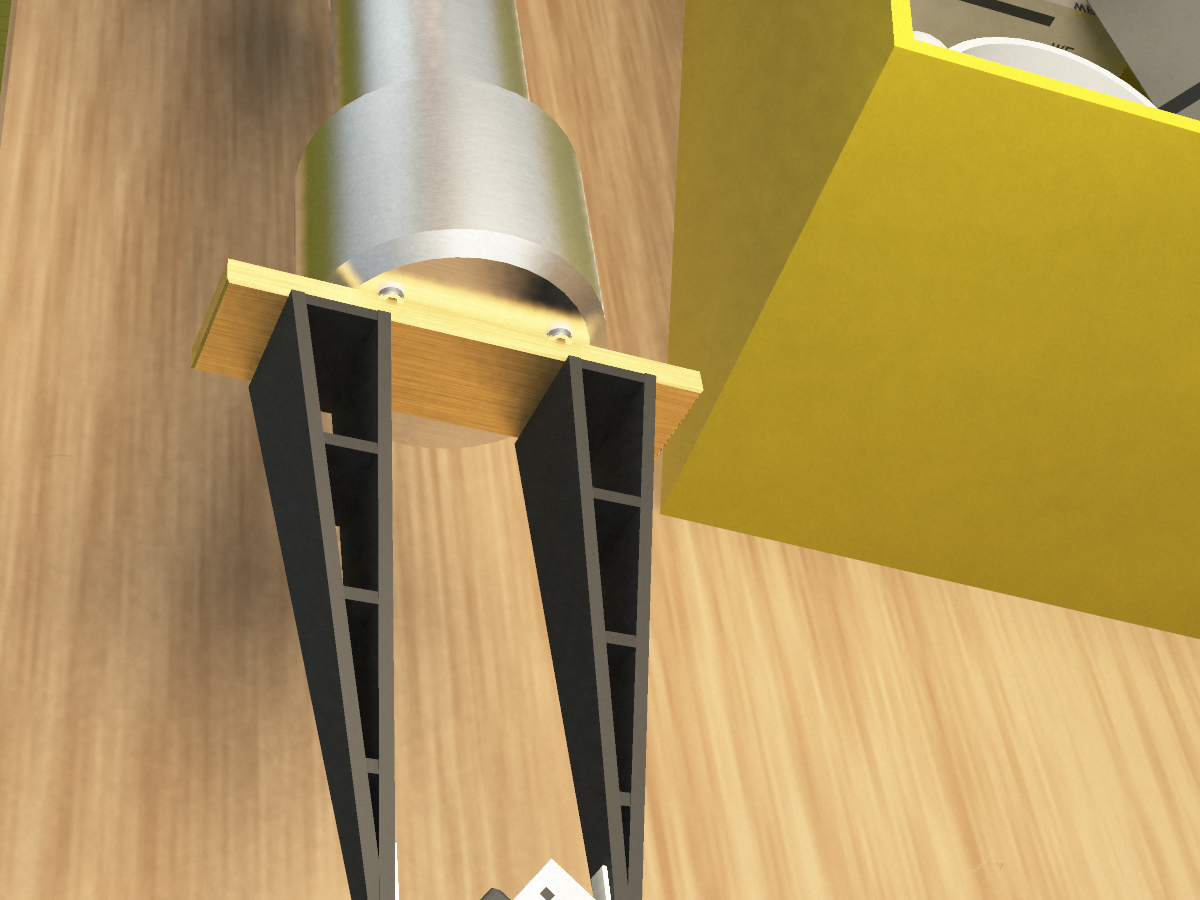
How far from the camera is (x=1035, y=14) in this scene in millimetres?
624

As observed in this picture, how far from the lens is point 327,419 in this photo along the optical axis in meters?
0.49

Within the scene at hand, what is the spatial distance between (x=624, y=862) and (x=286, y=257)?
0.30 m

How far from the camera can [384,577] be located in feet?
0.94

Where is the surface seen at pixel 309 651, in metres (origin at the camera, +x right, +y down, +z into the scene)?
(-0.047, 0.033, 0.284)

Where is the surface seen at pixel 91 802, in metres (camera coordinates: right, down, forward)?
(-0.116, 0.081, 0.403)

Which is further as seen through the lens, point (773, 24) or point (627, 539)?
point (773, 24)

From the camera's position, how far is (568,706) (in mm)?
300

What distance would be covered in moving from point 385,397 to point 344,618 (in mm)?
46

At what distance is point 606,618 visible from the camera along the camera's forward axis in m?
0.32

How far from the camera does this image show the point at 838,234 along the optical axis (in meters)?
0.42

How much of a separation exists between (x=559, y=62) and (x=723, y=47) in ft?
0.25

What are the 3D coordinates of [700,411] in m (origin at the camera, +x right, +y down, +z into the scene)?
(0.028, -0.011, 0.486)

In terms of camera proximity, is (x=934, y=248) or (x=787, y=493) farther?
(x=787, y=493)

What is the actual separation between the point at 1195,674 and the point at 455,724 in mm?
230

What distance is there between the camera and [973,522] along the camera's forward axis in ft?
1.65

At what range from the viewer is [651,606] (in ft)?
1.59

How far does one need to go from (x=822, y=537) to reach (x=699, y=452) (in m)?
0.05

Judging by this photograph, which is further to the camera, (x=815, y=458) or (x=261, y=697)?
(x=815, y=458)

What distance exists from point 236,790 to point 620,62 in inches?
12.98

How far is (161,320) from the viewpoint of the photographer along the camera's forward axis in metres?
0.50

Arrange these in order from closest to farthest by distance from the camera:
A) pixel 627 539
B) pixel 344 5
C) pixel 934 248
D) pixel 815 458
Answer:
pixel 627 539
pixel 344 5
pixel 934 248
pixel 815 458

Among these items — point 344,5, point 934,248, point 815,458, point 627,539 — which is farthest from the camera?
point 815,458
